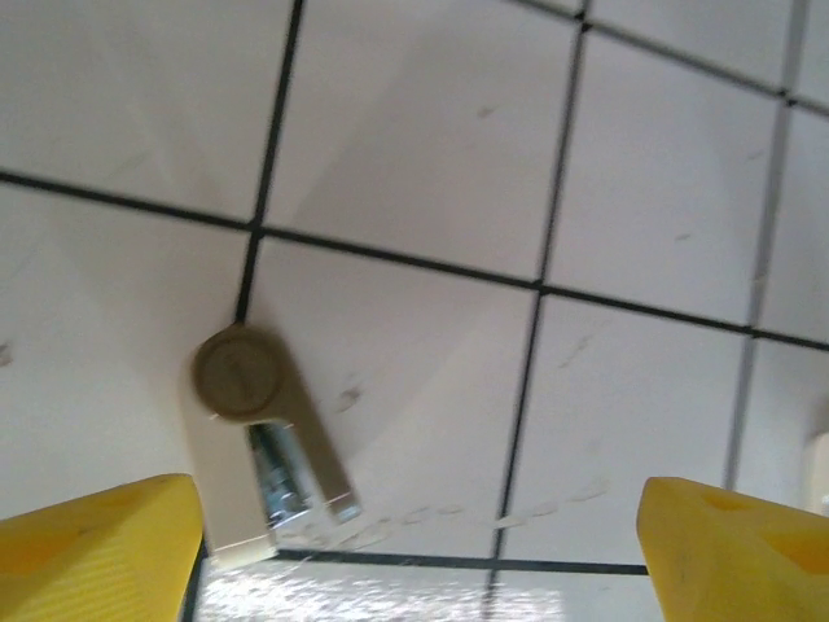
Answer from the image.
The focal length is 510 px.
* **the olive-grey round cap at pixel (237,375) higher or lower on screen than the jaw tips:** higher
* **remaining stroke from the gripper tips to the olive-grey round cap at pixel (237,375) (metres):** 0.042
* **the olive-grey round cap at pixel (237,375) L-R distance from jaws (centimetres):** 4.7 left
